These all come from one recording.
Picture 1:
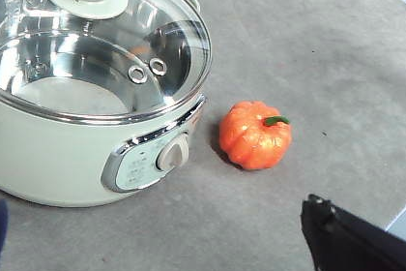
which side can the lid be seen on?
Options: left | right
left
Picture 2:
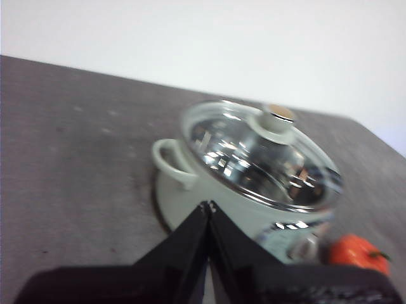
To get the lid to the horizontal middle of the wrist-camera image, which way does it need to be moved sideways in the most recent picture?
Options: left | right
left
